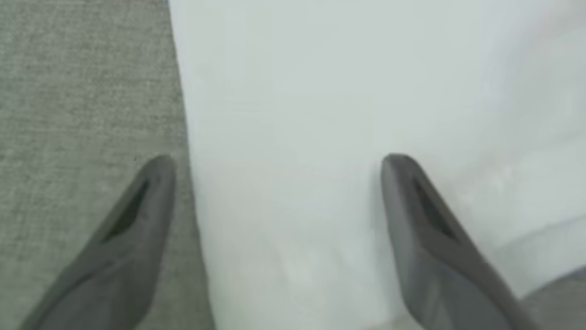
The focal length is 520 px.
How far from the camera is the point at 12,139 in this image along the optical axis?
0.11 metres

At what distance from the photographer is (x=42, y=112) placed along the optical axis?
110 millimetres

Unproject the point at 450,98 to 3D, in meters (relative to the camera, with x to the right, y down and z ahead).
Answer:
(0.033, -0.014, 0.112)

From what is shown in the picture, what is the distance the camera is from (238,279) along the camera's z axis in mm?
95

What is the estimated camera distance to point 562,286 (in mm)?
100

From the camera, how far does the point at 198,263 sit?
99 millimetres

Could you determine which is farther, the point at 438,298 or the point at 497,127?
the point at 497,127

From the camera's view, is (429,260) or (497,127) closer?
(429,260)

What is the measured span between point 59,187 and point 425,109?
76 mm

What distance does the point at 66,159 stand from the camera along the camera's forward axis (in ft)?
0.34

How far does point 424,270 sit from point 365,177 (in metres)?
0.03

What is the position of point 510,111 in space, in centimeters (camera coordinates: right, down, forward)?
(4.5, -1.1, 11.0)

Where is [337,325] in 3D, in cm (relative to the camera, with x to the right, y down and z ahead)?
(0.7, 2.7, 9.2)

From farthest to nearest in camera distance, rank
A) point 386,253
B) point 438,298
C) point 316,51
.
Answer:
point 316,51
point 386,253
point 438,298

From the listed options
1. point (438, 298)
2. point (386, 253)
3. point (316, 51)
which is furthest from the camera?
point (316, 51)

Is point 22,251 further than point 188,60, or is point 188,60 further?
point 188,60

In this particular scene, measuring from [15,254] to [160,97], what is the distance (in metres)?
0.04

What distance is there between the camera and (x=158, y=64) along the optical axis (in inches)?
4.70

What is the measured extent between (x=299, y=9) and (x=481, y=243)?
66 mm

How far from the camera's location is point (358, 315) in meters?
0.09

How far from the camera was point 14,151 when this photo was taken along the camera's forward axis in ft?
0.35

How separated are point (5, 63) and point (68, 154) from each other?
0.106ft

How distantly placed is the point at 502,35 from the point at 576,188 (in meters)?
0.04
